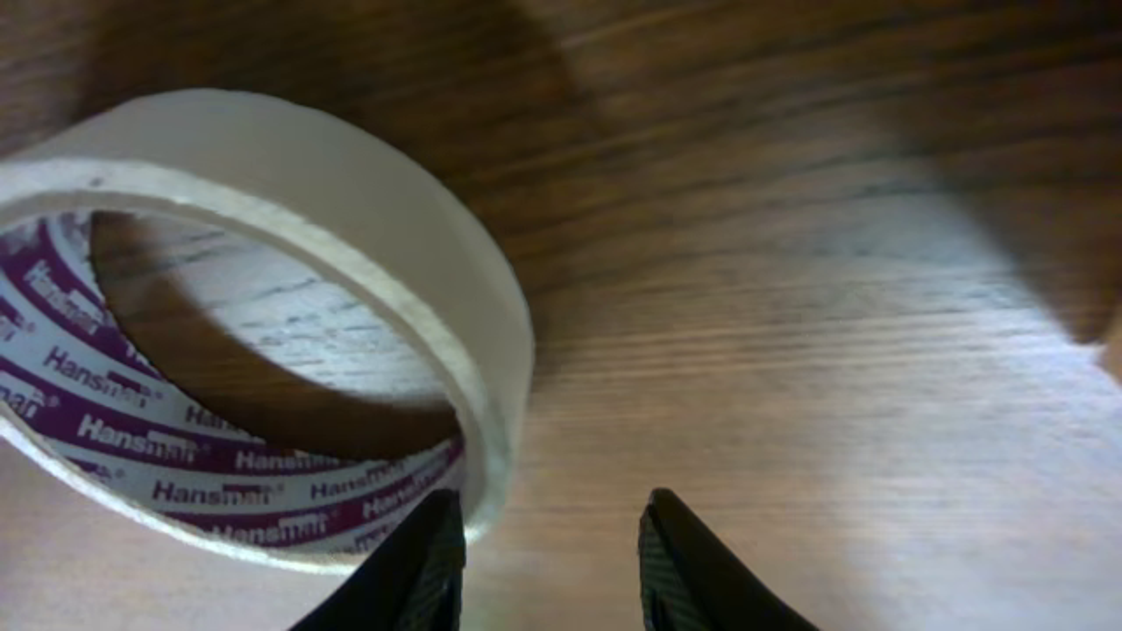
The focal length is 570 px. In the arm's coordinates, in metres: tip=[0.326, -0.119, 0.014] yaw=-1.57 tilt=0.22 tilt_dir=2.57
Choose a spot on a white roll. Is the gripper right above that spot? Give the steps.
White roll: pixel (235, 160)
Where the gripper would land: (573, 404)
Offset right in the picture: about -0.040 m
Offset up in the picture: about 0.058 m
Picture right, in the arm's axes = (cos(yaw), sin(yaw)) = (cos(-1.57), sin(-1.57)) = (0.001, -1.000)
Picture up, in the arm's axes = (-sin(yaw), cos(yaw)) = (1.000, 0.001)
Move = offset right * picture right + offset up * picture up = -0.040 * (0.001, -1.000) + 0.058 * (1.000, 0.001) = (0.058, 0.040) m
Goal = tip + move = (0.326, -0.119) + (0.058, 0.040) = (0.384, -0.079) m
Distance to move = sqrt(0.058^2 + 0.040^2) = 0.070 m
Lined up (within 0.02 m)? 0.070 >= 0.02, so no
